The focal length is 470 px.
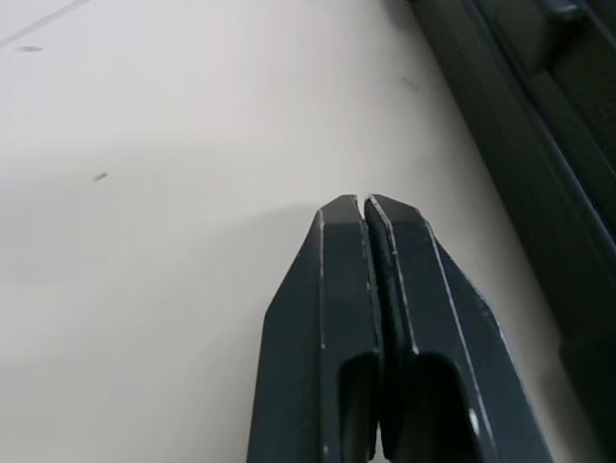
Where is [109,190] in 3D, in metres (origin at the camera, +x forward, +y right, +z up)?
(0.125, -0.051, 0.011)

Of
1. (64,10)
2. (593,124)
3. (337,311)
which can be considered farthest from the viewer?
(64,10)

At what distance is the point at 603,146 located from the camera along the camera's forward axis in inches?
3.30

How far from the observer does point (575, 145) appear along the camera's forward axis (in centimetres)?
8.9

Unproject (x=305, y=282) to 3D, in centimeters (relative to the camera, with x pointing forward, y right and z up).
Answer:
(6.6, 0.0, -0.7)

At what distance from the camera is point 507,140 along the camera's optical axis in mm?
109

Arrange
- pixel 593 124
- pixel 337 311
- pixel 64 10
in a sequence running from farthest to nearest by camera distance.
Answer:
pixel 64 10 > pixel 593 124 > pixel 337 311

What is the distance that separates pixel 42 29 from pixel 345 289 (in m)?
0.165

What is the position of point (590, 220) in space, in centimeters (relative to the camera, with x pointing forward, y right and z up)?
(8.4, 5.2, 0.2)

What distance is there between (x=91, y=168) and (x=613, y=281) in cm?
12.5

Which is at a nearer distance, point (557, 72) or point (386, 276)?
point (386, 276)

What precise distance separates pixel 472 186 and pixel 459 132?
0.070 feet

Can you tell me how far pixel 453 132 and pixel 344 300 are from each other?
0.090 metres

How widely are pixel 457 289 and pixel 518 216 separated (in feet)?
0.184

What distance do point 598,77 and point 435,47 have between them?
0.069 metres

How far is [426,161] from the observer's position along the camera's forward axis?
0.413ft

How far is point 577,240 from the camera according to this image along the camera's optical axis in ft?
0.287

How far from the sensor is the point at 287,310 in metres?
0.063

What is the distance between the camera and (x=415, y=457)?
6.1 centimetres

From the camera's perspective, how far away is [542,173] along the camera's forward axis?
9.7 cm

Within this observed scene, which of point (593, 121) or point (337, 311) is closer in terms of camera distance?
point (337, 311)

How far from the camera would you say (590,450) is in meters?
0.084

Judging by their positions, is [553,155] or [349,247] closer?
[349,247]
